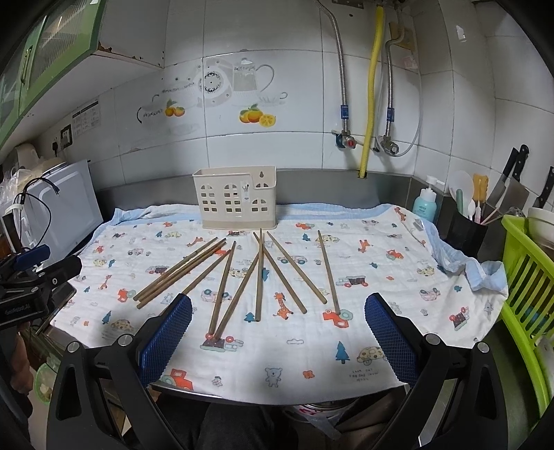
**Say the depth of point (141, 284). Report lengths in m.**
Somewhere near 0.347 meters.

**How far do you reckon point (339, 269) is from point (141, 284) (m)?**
0.386 meters or so.

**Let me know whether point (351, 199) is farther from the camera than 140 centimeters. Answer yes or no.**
no

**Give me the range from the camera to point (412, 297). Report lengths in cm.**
Estimated at 30.2 centimeters.

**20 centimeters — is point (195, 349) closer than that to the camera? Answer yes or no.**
no

